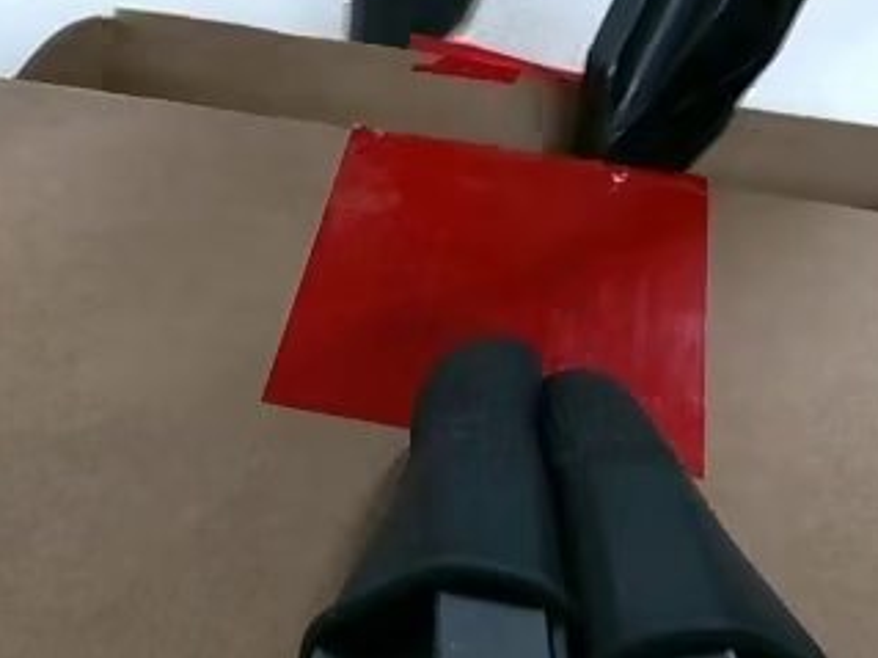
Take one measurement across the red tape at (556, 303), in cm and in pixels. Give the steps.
Physical size ≈ 4.6 cm
Opposite edges: (308, 263), (704, 327)
Size in the image = sqrt((704 - 308)^2 + (327 - 263)^2) = 401 px
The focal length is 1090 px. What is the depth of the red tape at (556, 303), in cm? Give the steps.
Depth = focal length * physical size / size in the image = 1090 * 4.6 / 401 = 12.5 cm
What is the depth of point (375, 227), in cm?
13.1
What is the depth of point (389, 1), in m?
0.22
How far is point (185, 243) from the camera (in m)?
0.13
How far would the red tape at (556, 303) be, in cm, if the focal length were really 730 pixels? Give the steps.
Depth = focal length * physical size / size in the image = 730 * 4.6 / 401 = 8.4 cm
